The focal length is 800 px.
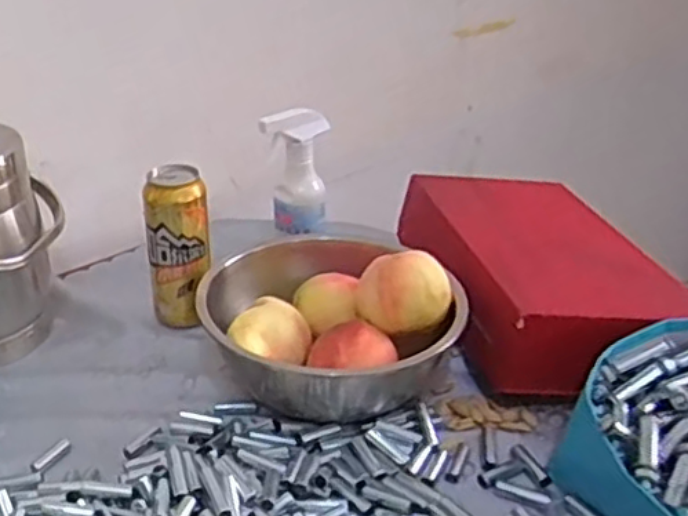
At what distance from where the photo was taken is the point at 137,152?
93.9cm

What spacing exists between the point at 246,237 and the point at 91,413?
14.83 inches

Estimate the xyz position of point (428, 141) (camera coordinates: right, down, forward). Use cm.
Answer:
(12.6, -18.9, 134.1)

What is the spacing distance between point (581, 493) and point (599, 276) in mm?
222

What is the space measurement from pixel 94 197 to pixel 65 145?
75mm

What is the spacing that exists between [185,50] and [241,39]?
90 mm

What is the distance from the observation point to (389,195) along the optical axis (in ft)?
4.312

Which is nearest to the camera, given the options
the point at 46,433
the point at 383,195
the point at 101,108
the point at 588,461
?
the point at 588,461

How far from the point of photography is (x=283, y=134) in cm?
88.1

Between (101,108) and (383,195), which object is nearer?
(101,108)

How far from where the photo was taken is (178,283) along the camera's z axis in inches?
31.92

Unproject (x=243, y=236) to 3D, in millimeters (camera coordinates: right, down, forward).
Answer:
(-132, -28, 1023)

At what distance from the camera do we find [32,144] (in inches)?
34.34

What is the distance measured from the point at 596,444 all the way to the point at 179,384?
1.178 ft

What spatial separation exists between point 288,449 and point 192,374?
15.9 centimetres

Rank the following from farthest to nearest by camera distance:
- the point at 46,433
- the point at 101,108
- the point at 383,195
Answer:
the point at 383,195 → the point at 101,108 → the point at 46,433

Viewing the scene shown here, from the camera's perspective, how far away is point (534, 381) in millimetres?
729

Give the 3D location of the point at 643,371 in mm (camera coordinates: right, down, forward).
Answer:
(209, 82, 638)

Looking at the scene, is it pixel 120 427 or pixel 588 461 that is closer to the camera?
pixel 588 461

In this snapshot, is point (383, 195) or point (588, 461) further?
point (383, 195)

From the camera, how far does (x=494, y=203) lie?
2.917ft

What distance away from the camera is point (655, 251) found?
283.6 cm

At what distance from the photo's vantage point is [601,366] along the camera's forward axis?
25.66 inches
